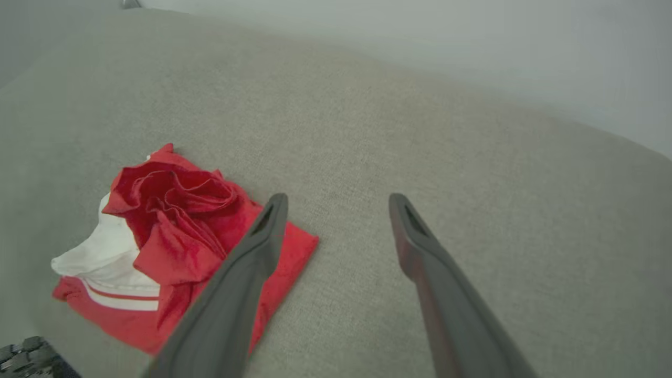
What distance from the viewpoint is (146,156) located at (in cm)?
30.9

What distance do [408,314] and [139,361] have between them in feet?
0.781

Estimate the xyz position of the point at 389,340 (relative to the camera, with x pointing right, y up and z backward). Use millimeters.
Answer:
(46, -130, -213)

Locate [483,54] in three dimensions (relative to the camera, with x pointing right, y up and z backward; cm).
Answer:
(27.7, 24.5, -47.1)

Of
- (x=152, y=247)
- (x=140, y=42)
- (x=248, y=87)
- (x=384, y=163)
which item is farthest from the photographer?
(x=140, y=42)

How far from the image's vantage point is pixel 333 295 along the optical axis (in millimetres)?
230

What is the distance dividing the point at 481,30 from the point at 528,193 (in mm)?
332

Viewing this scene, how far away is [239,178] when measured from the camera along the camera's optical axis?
0.940ft

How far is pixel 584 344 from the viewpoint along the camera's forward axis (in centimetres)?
20.6

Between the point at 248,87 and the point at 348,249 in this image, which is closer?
the point at 348,249

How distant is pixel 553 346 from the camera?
0.206 m

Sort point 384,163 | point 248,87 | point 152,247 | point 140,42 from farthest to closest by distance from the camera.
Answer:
point 140,42, point 248,87, point 384,163, point 152,247

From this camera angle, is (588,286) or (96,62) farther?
(96,62)

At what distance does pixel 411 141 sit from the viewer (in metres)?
0.308

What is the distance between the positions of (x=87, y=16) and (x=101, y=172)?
31.61 inches

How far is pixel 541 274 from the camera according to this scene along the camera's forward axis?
23.2cm

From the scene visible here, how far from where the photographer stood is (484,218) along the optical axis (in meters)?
0.259

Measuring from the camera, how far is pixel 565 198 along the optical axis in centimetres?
27.0

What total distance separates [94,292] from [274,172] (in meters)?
0.204

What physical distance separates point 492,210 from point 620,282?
131 mm

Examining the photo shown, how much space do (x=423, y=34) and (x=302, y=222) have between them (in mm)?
453

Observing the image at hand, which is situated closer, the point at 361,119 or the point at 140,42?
the point at 361,119

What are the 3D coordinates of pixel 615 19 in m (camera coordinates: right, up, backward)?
(0.410, 0.242, -0.345)
